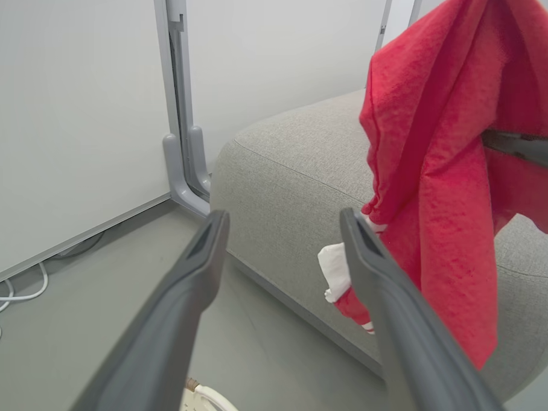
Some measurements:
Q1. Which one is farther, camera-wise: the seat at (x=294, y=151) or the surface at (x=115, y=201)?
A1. The surface at (x=115, y=201)

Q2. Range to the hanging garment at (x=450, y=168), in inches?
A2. Around 6.9 inches

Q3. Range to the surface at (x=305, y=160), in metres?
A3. Around 0.440 metres

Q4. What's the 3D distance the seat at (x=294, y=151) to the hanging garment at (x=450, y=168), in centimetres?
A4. Around 30.1 centimetres

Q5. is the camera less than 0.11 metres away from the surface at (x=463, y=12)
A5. Nope

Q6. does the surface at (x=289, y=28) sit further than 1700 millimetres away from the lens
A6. Nope

